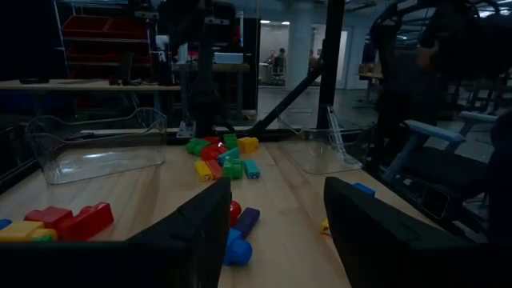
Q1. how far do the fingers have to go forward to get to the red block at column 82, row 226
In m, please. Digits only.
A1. 0.192

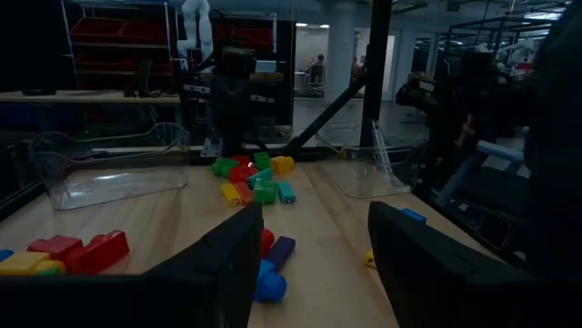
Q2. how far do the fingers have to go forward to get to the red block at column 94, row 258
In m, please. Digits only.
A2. 0.192

